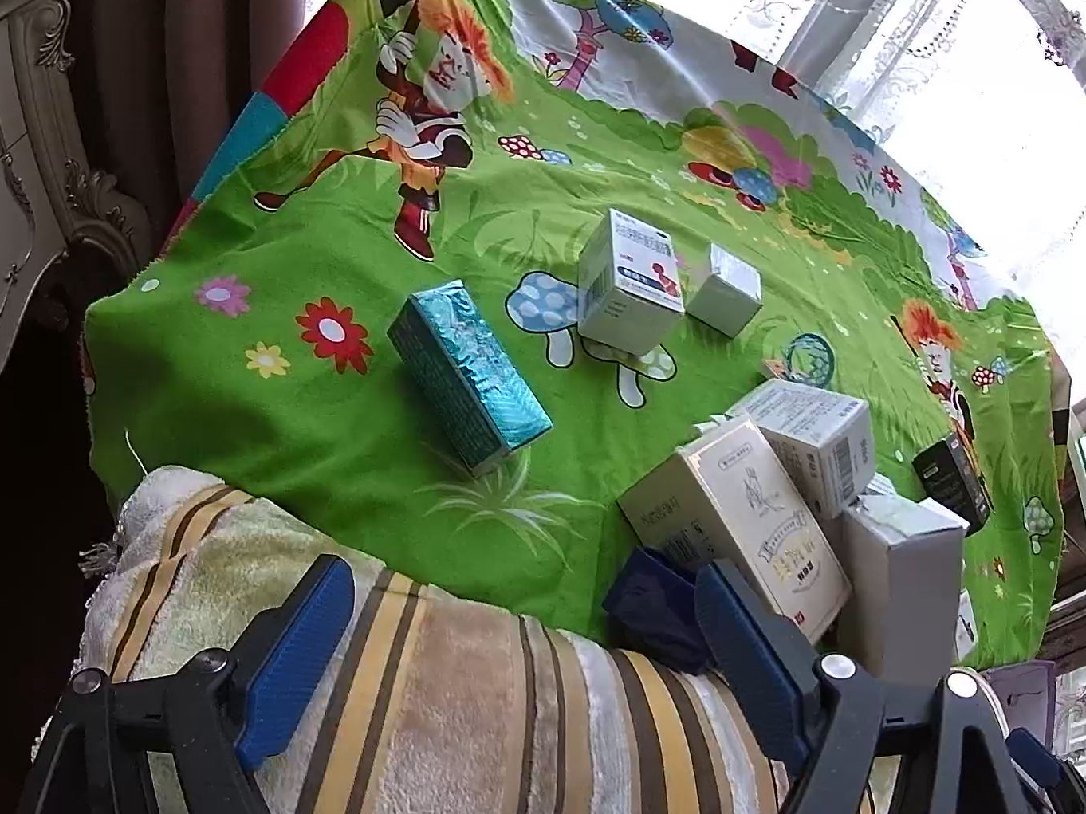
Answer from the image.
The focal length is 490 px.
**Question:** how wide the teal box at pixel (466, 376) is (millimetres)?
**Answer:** 36 mm

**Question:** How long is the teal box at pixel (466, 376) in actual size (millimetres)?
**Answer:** 69 mm

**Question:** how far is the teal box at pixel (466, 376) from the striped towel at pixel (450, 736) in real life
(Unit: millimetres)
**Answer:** 118 mm

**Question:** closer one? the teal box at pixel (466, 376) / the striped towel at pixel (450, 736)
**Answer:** The striped towel

